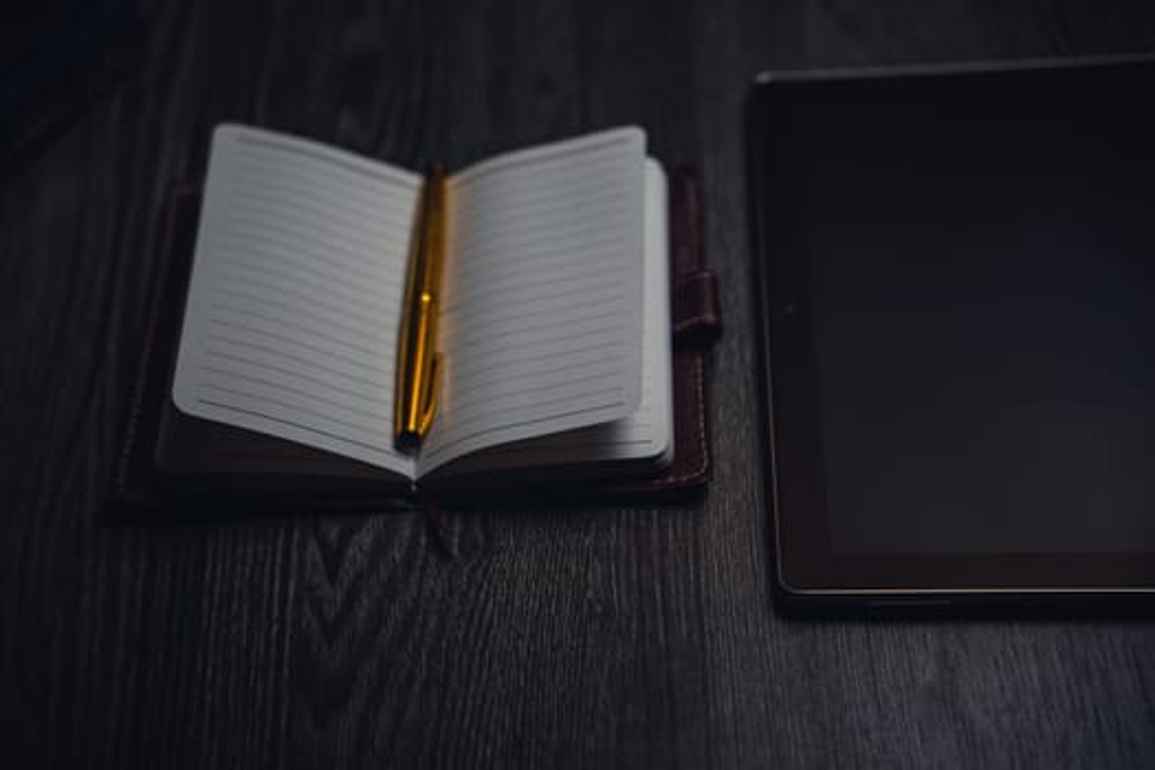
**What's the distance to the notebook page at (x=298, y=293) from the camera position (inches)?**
21.8 in

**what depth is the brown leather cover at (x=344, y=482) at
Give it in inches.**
21.4 in

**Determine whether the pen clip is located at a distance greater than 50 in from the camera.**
nope

